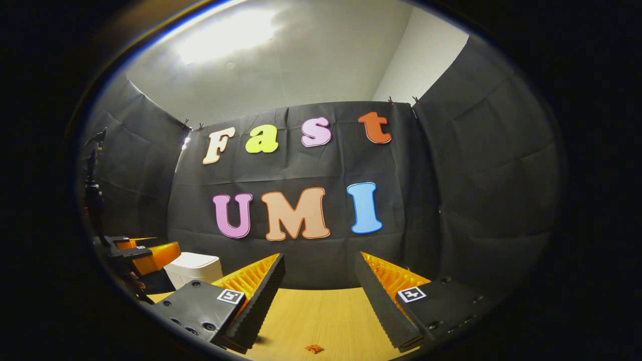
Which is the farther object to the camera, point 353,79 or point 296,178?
point 353,79

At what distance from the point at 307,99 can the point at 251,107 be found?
2.833 ft

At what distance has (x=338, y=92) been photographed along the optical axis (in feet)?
6.549

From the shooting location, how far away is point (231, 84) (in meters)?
1.424

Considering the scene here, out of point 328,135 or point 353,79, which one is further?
point 353,79

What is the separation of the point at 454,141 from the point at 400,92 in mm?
1065

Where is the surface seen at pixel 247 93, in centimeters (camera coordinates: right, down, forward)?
(-96.4, -159.3, 168.8)

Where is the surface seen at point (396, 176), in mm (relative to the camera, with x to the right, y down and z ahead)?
(434, -127, 839)

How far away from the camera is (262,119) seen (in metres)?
1.056

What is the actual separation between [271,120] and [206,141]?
570 mm

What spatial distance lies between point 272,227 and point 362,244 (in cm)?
46.8

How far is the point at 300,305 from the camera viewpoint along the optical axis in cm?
57.8

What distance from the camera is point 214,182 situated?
3.014ft

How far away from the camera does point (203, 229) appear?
0.832 meters

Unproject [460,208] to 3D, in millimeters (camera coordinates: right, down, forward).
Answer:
(745, 71, 625)

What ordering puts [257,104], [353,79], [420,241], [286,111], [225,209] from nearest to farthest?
[420,241], [225,209], [286,111], [353,79], [257,104]

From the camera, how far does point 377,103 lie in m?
1.007

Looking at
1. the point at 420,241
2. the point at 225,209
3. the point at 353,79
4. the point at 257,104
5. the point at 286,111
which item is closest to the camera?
the point at 420,241

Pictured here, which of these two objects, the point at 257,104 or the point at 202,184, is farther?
the point at 257,104

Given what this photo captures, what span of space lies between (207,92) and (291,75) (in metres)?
1.174

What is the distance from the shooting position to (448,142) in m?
0.686

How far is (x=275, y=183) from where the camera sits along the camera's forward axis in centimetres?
88.5

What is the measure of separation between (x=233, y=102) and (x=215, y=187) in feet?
5.907
